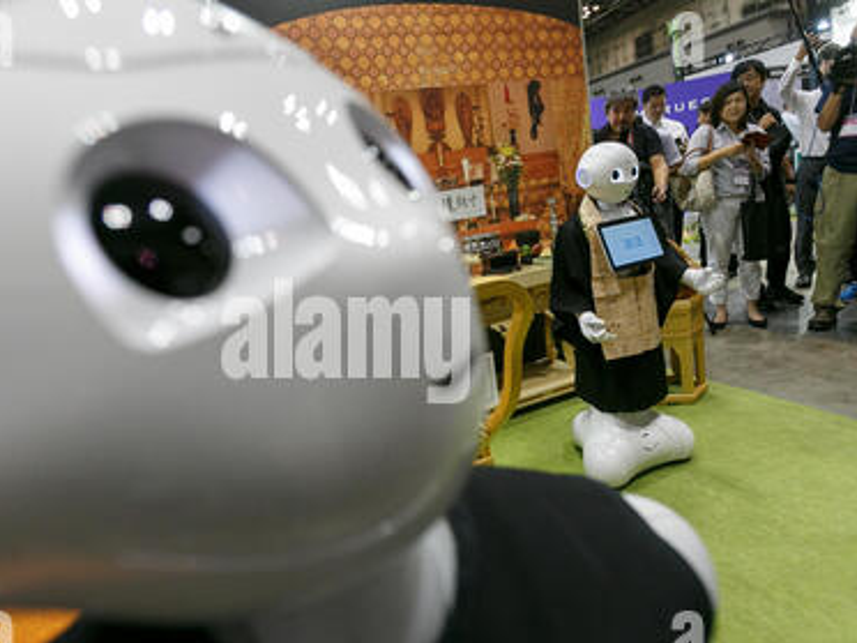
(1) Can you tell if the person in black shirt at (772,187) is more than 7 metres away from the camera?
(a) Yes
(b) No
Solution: (b) No
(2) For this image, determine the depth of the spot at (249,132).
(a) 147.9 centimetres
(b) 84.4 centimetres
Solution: (b) 84.4 centimetres
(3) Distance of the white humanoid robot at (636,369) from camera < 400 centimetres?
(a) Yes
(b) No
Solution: (a) Yes
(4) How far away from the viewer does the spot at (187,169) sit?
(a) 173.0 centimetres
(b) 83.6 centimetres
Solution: (b) 83.6 centimetres
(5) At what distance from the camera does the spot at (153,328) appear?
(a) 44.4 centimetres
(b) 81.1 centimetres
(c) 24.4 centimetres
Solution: (b) 81.1 centimetres
